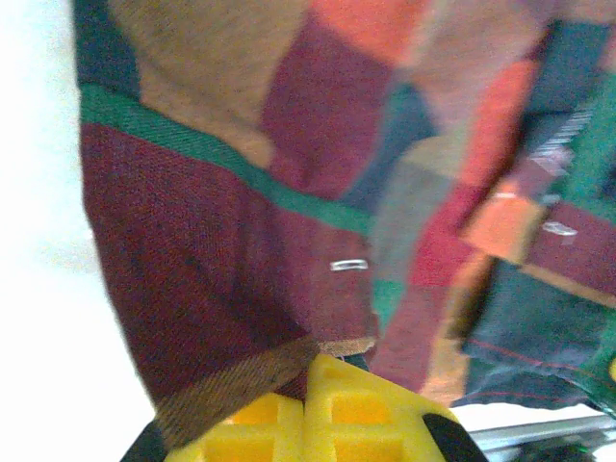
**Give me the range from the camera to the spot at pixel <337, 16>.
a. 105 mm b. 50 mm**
a.

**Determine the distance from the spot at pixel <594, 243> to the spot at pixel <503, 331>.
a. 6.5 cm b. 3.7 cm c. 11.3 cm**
a.

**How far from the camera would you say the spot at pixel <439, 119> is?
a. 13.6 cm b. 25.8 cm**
a.

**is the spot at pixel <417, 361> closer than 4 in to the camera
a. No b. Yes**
a.

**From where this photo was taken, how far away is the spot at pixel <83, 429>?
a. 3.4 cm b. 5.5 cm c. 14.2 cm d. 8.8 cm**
c.

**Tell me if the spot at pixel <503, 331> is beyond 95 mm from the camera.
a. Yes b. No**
a.

